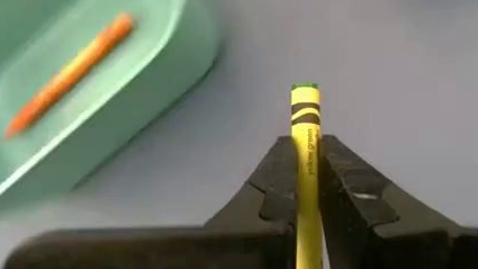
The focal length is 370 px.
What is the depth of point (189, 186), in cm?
17.7
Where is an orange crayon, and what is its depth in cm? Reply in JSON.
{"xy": [69, 73], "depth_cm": 19.6}
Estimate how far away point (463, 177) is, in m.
0.15
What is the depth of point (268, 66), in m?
0.18
